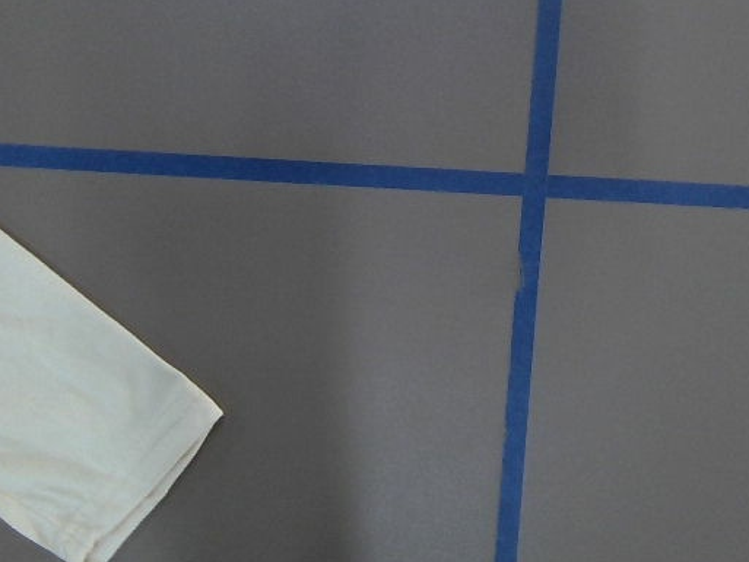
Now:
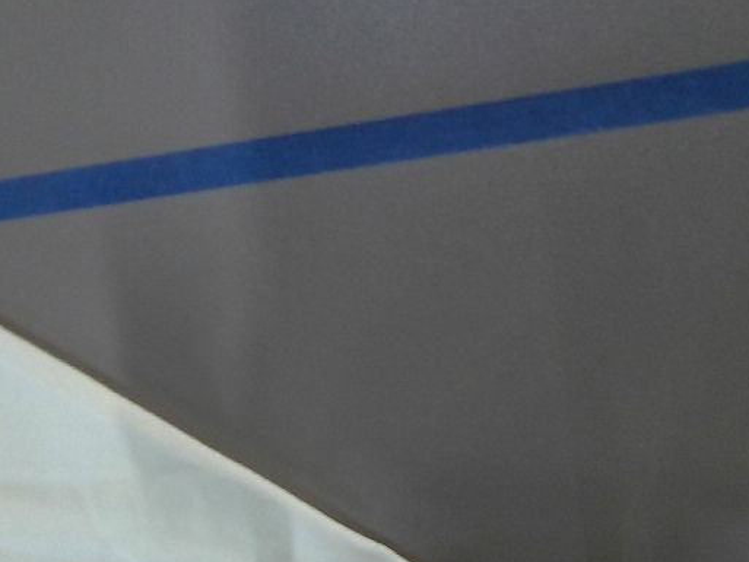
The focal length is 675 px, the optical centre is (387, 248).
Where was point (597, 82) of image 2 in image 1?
[330, 160]
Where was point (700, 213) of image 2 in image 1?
[367, 234]
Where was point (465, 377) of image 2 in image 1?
[239, 294]
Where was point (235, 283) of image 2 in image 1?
[128, 225]
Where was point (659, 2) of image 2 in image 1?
[366, 127]
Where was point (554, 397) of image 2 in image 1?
[281, 312]
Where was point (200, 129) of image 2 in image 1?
[124, 139]
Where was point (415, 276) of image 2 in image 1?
[223, 239]
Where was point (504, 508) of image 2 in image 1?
[247, 364]
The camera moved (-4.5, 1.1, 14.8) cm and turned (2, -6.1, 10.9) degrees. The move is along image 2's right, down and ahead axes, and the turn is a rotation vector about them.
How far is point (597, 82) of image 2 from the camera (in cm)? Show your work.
In image 1: (330, 160)
Lens distortion: small
Corrected for the turn = (330, 160) rotated by (-2, 6.1, -10.9) degrees = (388, 190)
Parallax in x = 388 - 597 = -209 px
Pixels from centre = 388 - 387 = 1 px
Depth = (focal length * move right - pixels from centre * move ahead) / parallax = (675 * (-4.5) - 1 * 14.8) / (-209) = (-3037.5 - 14.8) / (-209) = -3052.3 / (-209) = 14.6 cm
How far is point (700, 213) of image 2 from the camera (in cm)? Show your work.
In image 1: (367, 234)
Lens distortion: small
Corrected for the turn = (367, 234) rotated by (-2, 6.1, -10.9) degrees = (438, 255)
Parallax in x = 438 - 700 = -262 px
Pixels from centre = 438 - 387 = 51 px
Depth = (focal length * move right - pixels from centre * move ahead) / parallax = (675 * (-4.5) - 51 * 14.8) / (-262) = (-3037.5 - 754.8) / (-262) = -3792.3 / (-262) = 14.5 cm
